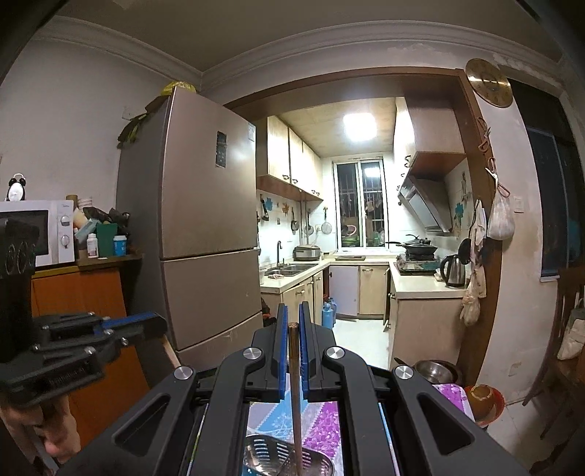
Give an estimate of the distance between pixel (313, 428) and pixel (390, 147). Give it in meters.
3.235

what depth is pixel (394, 174) at
Give it in meters.
2.913

Is pixel (132, 218) at less than 2 meters from the camera? True or false?
true

How far is pixel (390, 147) from me, looking through this camera, in meters?
2.707

In terms of distance from the camera, does pixel (126, 291) exceed pixel (303, 104)? True or false?
false

If you stretched a string from pixel (303, 104) straight to pixel (394, 174), how long would it be, in meters?
2.132

What's the camera's distance to pixel (477, 204), in meters?
0.919

